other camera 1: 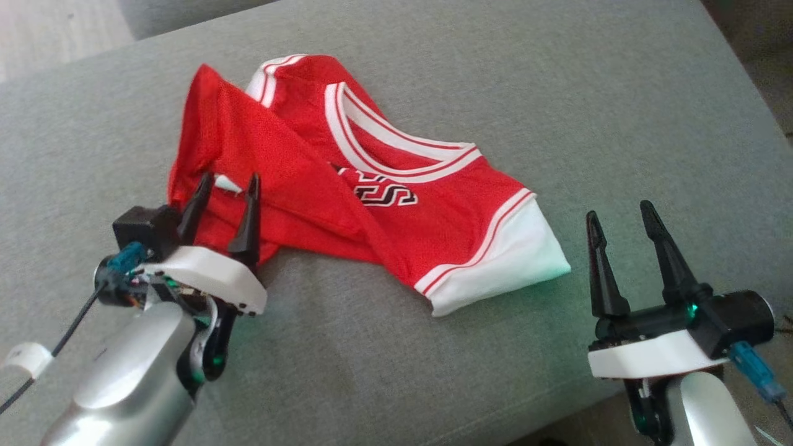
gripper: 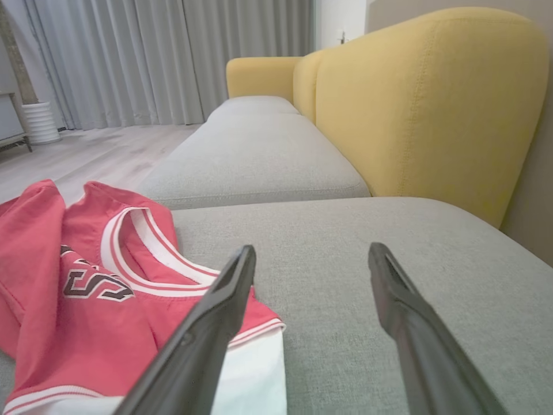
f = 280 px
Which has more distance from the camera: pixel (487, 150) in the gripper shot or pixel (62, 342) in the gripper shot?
Pixel (487, 150) in the gripper shot is the more distant one.
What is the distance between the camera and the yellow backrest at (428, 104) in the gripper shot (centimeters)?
The depth is 52.3 cm.
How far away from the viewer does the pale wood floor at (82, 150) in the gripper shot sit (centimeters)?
267.2 cm, roughly.
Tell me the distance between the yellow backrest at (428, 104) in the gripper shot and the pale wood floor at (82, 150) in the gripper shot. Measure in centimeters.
It comes to 292.6 cm.
